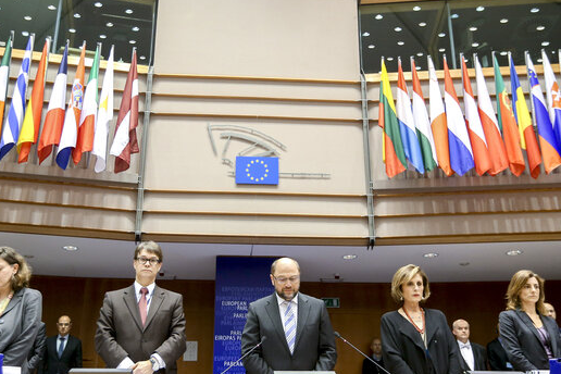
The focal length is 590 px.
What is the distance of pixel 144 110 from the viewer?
22.6 feet

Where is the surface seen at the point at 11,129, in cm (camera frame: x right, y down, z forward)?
(-284, -60, 615)

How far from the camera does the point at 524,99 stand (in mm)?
6984

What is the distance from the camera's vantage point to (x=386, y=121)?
6903mm

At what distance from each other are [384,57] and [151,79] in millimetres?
2894

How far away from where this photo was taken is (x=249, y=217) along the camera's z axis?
6.69 metres

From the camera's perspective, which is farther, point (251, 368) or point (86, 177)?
point (86, 177)

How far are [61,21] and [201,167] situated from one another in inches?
99.9

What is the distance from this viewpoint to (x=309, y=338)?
3.67 m

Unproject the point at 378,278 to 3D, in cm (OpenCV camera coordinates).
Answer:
(147, 138, 898)

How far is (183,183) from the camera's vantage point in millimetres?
6691

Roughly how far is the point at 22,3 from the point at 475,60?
5.55 m

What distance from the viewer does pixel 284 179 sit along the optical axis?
684cm

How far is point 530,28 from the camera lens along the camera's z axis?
7.59 metres

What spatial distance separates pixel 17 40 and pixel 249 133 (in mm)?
2957

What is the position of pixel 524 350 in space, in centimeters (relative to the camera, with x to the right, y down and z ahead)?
(160, 107, 398)

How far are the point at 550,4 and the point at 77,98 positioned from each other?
19.7 feet

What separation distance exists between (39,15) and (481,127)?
5374 mm

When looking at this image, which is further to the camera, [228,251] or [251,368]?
[228,251]

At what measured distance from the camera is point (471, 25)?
7638 mm

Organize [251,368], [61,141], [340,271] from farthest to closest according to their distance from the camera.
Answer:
[340,271], [61,141], [251,368]

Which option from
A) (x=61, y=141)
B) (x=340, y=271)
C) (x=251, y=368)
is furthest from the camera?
(x=340, y=271)

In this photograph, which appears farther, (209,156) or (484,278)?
(484,278)
